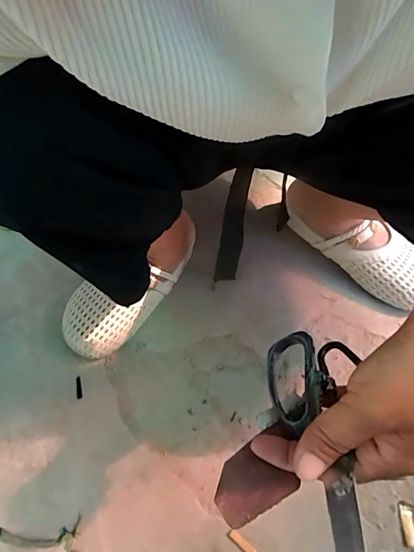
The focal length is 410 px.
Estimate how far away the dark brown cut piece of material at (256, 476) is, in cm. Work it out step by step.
Edge pixels: (214, 497), (296, 439)
Real size ≈ 6.3 cm
Size in pixels = √((296 − 214)² + (497 − 439)²) = 100 px
Distance from the camera = focal length × real size / size in pixels = 410 × 6.3 / 100 = 25.8 cm
